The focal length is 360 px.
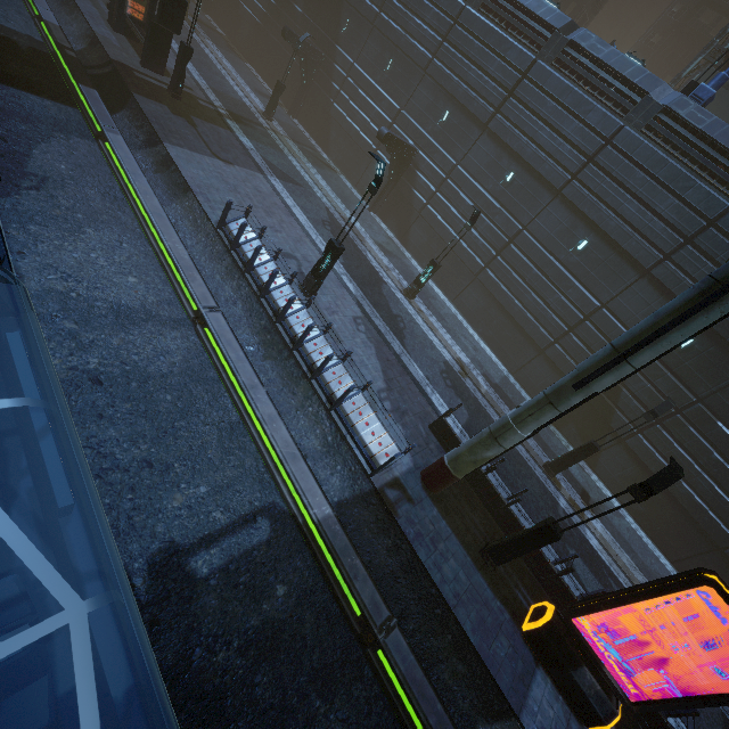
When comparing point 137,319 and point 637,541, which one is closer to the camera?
point 137,319

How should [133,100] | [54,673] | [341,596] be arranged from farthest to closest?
[133,100], [341,596], [54,673]

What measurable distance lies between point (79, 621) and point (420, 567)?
8.83 meters

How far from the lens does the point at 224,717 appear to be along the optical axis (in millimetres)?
6500

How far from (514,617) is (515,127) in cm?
2309

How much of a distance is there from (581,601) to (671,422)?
12.5 m

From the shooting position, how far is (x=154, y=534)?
7.60 meters

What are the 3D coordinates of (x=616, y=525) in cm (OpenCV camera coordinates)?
(1215, 776, 1755)

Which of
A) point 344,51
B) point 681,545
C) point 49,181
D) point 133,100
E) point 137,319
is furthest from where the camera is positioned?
point 344,51

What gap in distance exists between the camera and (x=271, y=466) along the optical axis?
9.93 metres

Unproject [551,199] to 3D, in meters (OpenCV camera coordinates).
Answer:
(10.14, -8.90, 19.72)

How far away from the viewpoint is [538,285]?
20.4 metres

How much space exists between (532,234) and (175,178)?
716 inches

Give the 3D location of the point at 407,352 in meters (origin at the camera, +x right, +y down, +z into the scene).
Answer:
(1.92, -0.54, 16.38)

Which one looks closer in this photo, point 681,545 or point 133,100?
point 133,100

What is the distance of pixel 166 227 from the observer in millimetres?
12836

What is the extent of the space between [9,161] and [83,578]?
14.7 meters

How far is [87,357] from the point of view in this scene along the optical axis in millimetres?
9109

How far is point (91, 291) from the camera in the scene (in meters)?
10.4

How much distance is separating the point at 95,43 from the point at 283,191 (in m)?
11.6

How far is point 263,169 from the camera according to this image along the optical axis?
20031 mm

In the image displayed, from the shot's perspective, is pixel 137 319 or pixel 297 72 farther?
pixel 297 72

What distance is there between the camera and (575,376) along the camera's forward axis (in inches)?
336
